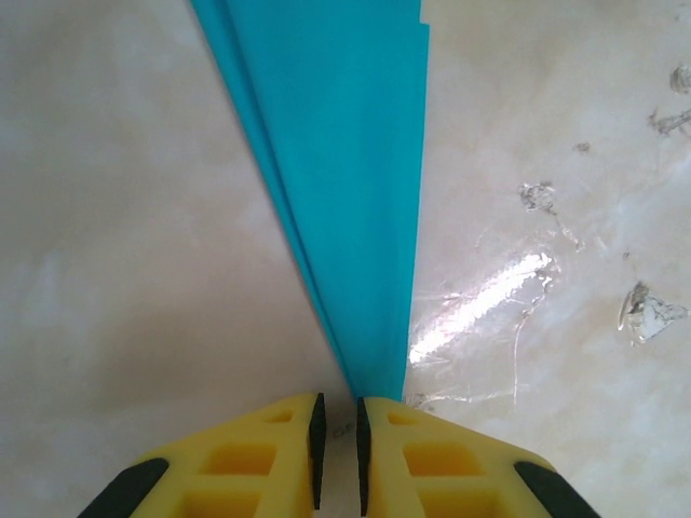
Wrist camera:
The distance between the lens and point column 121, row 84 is 8.3 cm.
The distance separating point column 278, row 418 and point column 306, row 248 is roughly 3.4 cm.
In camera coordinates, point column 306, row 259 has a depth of 9.1 cm.
